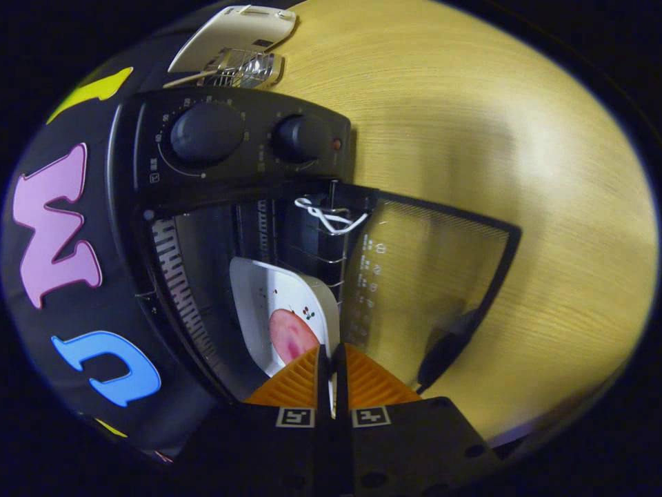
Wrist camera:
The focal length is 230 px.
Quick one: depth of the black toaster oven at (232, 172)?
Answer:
0.108 m
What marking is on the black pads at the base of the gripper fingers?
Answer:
Each has a small black-and-white square marker on it.
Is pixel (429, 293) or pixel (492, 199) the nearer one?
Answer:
pixel (492, 199)
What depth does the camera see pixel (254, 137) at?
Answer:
0.108 m
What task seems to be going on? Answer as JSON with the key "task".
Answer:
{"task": "putting a white dish into a toaster oven or taking it out"}
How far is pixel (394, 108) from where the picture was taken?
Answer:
0.163 m
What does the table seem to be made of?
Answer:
Light wood or wood-look laminate
